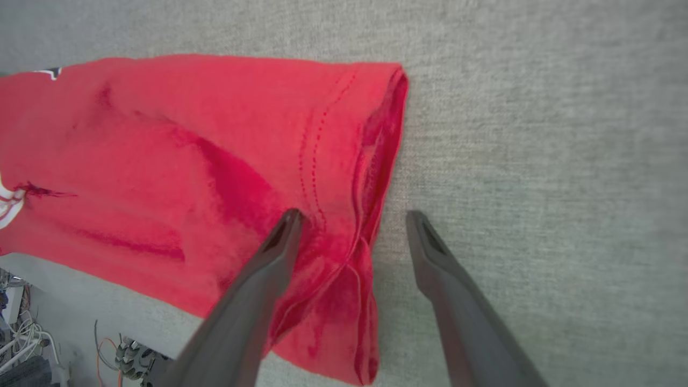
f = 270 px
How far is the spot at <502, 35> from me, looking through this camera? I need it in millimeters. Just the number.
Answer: 83
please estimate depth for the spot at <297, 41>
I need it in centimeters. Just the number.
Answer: 10.9
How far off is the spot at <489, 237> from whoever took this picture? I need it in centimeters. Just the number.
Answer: 9.1
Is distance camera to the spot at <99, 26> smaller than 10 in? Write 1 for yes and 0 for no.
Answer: 1
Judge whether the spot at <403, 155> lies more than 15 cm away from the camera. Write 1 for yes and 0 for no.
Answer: 0
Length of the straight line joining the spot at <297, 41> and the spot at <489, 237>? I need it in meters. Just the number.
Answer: 0.106
